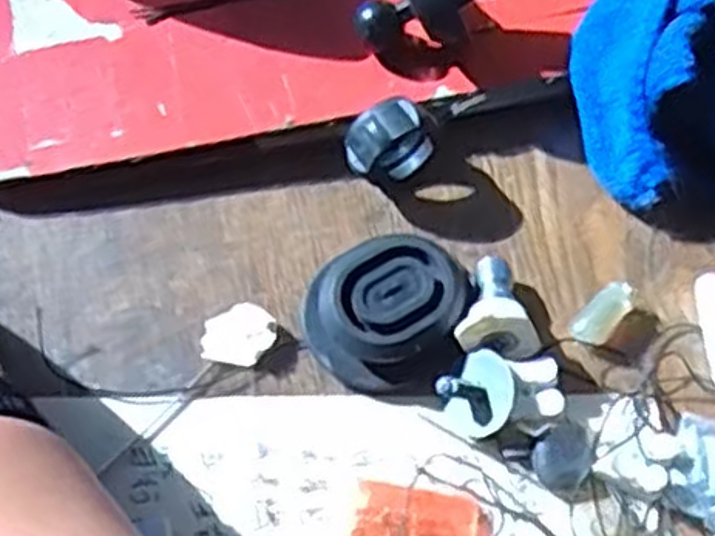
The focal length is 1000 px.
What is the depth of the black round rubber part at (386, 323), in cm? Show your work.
Endpoints: (302, 306), (469, 306)
Actual size ≈ 5.0 cm
Apparent size = 469 - 302 = 167 px
Distance from the camera = focal length * actual size / apparent size = 1000 * 5.0 / 167 = 29.9 cm
